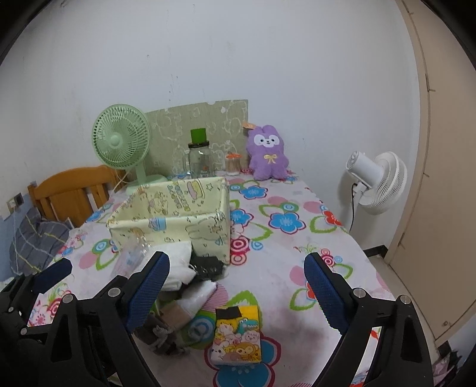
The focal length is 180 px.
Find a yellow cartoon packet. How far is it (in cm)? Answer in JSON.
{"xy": [237, 343], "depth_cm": 15.0}
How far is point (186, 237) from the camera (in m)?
0.255
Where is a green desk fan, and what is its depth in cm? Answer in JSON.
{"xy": [121, 132], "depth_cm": 43.2}
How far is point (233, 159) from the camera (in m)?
0.634
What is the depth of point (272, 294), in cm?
22.9
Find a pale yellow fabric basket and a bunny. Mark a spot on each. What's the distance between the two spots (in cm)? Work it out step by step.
Pale yellow fabric basket: at (181, 210), depth ≈ 39.1 cm
Bunny: at (265, 145), depth ≈ 59.9 cm
Offset across the image ≈ 30.6 cm
Depth offset = 59.9 - 39.1 = 20.8 cm
Total distance = √(offset across the image² + depth offset²) = √(30.6² + 20.8²) = 37.0 cm
